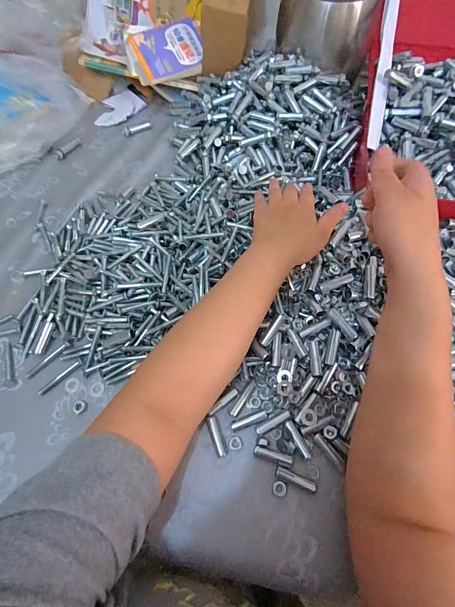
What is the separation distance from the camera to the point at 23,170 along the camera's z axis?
523mm

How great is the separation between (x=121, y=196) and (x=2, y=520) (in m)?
0.416

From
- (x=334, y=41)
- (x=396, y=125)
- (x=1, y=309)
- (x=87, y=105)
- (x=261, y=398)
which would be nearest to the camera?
(x=261, y=398)

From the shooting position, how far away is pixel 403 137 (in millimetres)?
441

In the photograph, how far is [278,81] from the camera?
0.507 m

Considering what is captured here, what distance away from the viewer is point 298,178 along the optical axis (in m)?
0.483

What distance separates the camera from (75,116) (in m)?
0.578

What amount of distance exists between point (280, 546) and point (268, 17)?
875 millimetres

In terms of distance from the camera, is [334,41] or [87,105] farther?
[87,105]

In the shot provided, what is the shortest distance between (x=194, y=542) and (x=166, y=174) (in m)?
0.489

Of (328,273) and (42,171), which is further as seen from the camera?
(42,171)

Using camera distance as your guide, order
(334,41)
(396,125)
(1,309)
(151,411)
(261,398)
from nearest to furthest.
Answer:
(151,411) → (261,398) → (1,309) → (396,125) → (334,41)

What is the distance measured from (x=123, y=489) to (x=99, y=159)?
1.677 ft

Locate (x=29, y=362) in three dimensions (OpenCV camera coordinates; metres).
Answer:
(-0.230, 0.069, 0.366)

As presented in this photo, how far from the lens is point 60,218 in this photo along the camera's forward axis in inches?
18.61

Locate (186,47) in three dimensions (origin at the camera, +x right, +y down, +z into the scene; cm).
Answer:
(-7.4, -46.4, 56.8)

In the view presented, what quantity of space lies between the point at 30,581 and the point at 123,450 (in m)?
0.085

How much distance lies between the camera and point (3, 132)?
507mm

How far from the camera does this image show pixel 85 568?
0.627 feet

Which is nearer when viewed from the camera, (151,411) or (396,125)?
(151,411)

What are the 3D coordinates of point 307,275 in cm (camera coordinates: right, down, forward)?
(9.5, -3.3, 37.1)

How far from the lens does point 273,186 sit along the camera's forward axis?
0.415 meters

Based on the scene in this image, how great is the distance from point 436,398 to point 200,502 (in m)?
0.227
